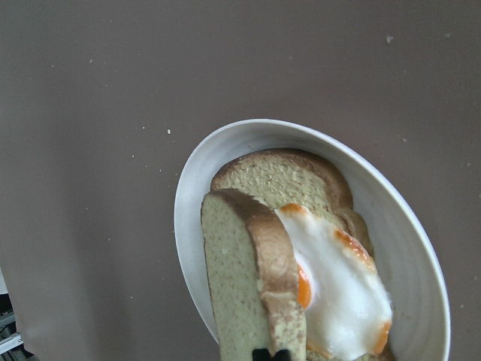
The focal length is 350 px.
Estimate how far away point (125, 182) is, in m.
0.383
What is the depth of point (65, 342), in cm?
75.8
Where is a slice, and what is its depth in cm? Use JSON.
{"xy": [251, 263], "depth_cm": 11.5}
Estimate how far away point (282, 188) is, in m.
0.205
